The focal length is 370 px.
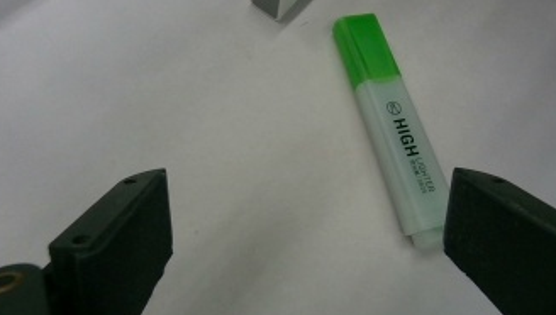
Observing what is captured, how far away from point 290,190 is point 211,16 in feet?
0.340

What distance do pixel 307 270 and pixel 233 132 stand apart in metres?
0.071

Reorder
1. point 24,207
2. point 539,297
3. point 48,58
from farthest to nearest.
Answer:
1. point 48,58
2. point 24,207
3. point 539,297

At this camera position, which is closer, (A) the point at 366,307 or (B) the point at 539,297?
(B) the point at 539,297

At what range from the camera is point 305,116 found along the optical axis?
0.183m

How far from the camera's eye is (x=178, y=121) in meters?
0.173

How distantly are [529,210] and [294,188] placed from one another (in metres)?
0.104

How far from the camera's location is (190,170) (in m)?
0.166

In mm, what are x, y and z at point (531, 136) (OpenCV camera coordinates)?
(136, -11, 195)

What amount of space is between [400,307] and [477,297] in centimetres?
3.6

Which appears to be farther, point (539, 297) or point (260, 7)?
point (260, 7)

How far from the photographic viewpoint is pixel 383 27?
0.209 m

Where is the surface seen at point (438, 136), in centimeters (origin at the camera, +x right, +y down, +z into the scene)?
(8.2, -1.1, 18.8)

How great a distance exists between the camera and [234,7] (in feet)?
0.658

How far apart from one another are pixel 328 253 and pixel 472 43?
15.1cm

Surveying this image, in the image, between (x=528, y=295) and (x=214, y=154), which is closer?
(x=528, y=295)

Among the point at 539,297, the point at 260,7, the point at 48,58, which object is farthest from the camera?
the point at 260,7

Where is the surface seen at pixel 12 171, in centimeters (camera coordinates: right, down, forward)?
(-11.3, 0.6, 15.6)

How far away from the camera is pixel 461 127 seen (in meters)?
0.192

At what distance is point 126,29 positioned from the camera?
0.188 metres

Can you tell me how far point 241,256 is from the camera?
6.11 inches

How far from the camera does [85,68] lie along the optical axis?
0.177 m

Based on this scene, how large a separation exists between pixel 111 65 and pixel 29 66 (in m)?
0.037
